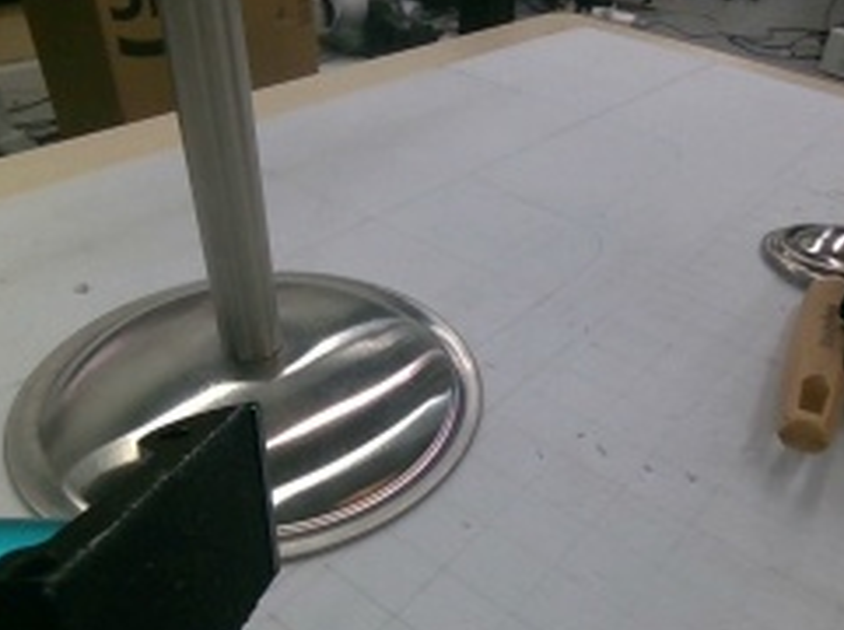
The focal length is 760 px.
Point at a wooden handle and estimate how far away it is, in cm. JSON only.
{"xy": [817, 383], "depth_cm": 25.8}
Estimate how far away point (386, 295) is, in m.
0.306
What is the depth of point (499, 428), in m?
0.259
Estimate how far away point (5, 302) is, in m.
0.285
